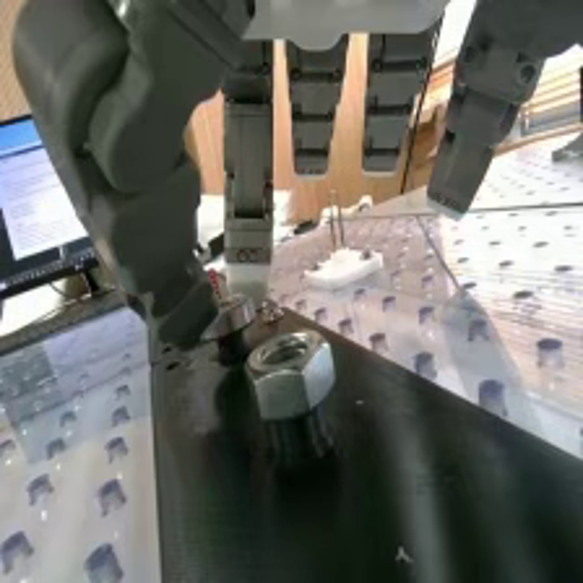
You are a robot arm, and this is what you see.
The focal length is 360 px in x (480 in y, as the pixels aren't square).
Which is the more distant of the bearing at (235, 313) and point (409, 175)? Answer in a sentence.

Point (409, 175) is deeper.

Now determine: point (568, 105) or point (29, 141), which is farther from the camera? Tell me briefly.

Point (568, 105).

please estimate depth for point (503, 337)
Tell me briefly.

Somewhere near 11.1 centimeters.

